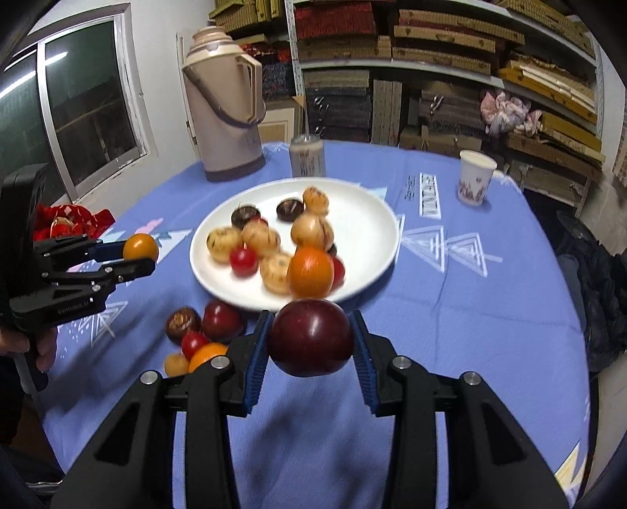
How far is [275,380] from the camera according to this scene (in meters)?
0.186

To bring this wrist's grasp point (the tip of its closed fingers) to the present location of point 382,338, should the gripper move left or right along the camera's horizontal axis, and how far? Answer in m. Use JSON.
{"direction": "right", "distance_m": 0.028}

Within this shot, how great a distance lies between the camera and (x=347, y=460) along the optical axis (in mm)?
129

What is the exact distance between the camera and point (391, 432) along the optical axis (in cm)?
14.1

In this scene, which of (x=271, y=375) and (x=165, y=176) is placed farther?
(x=165, y=176)

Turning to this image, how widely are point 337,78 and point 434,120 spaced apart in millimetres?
587

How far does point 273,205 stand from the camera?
377mm

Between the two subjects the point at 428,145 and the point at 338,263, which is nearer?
the point at 338,263

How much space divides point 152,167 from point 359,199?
142.9 centimetres

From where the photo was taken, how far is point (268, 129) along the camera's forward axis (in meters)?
1.338

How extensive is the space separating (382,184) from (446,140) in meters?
0.984

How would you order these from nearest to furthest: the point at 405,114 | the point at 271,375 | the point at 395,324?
the point at 271,375 < the point at 395,324 < the point at 405,114

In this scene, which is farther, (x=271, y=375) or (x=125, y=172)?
(x=125, y=172)

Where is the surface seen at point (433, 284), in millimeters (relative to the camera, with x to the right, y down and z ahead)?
(138, 30, 243)

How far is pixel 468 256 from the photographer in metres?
0.267

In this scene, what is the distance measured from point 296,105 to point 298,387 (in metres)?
1.439

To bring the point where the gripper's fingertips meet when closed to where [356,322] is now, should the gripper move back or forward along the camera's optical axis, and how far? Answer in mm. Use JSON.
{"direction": "back", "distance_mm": 23}

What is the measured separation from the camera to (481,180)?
31.7 cm

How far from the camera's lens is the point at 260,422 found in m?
0.158

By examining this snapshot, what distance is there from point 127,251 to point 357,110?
138.0 centimetres

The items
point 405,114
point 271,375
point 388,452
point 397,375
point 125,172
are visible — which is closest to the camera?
point 397,375

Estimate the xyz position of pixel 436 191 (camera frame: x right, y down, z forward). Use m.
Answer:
(0.238, -0.125, 0.397)

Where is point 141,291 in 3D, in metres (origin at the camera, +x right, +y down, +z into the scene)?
(-0.237, 0.048, 0.276)

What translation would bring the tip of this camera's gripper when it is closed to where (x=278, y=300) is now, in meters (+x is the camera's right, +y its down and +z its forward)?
(-0.032, 0.006, 0.110)

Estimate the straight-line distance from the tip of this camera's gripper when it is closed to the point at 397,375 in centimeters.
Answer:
6.6

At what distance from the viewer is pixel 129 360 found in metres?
0.196

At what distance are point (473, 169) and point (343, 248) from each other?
0.270 m
